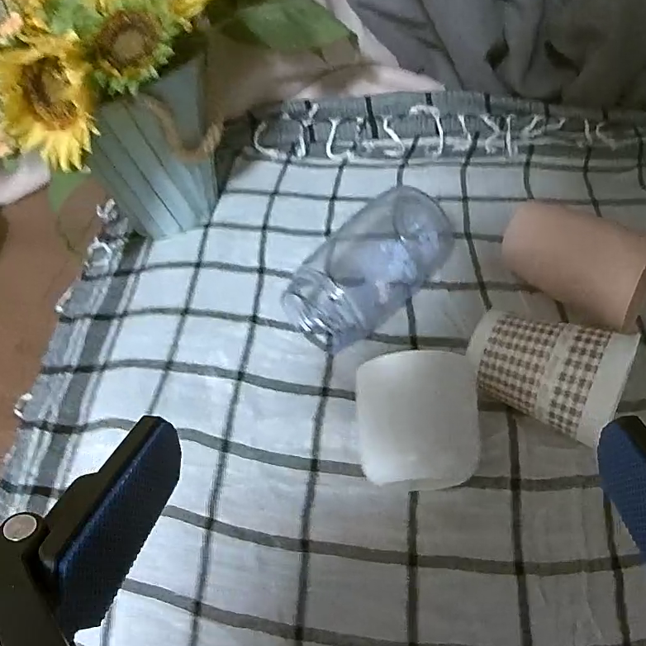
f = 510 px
> width of the checked paper cup at (562, 372) (mm)?
55
> So how far away from us is the checked cloth at (310, 626) in this picture (mm)?
220
> Which would the camera see as farther away: the frosted white cup at (420, 439) or the sunflower vase at (168, 194)?
sunflower vase
